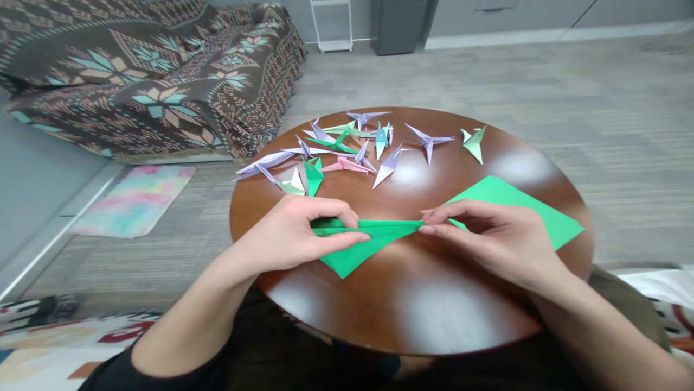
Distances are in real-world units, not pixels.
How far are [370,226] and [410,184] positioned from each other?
3.790 ft

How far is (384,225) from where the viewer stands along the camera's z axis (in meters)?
0.183

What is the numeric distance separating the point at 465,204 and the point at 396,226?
0.071m

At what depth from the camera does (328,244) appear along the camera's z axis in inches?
5.92

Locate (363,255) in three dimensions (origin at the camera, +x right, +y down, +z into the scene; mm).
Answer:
(11, 91, 198)

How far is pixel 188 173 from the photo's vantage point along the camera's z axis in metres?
1.209

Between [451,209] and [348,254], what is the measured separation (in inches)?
4.98

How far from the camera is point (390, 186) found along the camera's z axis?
124.7 centimetres

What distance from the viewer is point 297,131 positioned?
405 mm

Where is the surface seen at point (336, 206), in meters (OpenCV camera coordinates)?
(-0.016, 0.012, 0.159)

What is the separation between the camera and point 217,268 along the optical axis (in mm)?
148

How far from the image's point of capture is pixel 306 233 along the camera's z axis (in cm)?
14.8

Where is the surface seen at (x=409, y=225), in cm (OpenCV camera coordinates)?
(5.9, 4.2, 18.4)

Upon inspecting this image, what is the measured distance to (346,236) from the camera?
167 mm

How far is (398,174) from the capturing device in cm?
121.2
